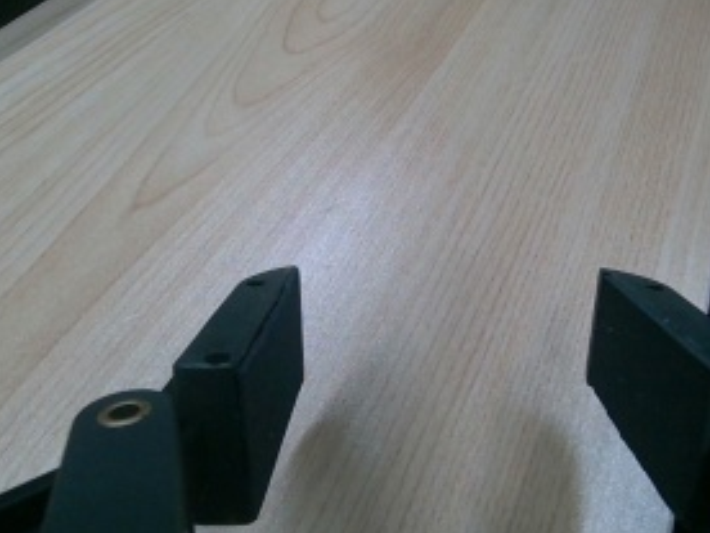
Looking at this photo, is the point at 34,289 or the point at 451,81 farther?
the point at 451,81

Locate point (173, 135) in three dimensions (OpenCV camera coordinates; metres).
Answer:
(-0.052, -0.038, 0.165)

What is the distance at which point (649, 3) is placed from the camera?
20.3 centimetres

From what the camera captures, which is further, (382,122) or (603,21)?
(603,21)

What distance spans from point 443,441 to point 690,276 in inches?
2.97

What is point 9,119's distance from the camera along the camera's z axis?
17.1 centimetres

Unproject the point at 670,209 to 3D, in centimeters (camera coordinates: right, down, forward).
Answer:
(8.5, -1.5, 14.4)

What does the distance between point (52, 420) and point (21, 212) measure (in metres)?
0.061

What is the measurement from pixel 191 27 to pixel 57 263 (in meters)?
0.102

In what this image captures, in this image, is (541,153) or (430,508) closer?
(430,508)

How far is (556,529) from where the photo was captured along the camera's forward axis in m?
0.100

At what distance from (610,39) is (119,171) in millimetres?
165

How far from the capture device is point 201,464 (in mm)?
72

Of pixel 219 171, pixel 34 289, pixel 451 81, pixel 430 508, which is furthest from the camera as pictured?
pixel 451 81

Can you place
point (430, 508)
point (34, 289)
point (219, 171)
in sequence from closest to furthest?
point (430, 508) < point (34, 289) < point (219, 171)

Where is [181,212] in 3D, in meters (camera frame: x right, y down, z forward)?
(-0.045, -0.014, 0.148)

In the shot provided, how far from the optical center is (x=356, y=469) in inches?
4.25

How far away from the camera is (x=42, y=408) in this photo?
11.8cm

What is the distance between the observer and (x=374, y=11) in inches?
7.92

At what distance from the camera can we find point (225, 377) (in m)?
0.069

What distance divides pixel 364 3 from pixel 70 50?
10.0cm

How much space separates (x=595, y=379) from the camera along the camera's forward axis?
0.360ft

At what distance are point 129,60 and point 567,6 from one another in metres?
0.154
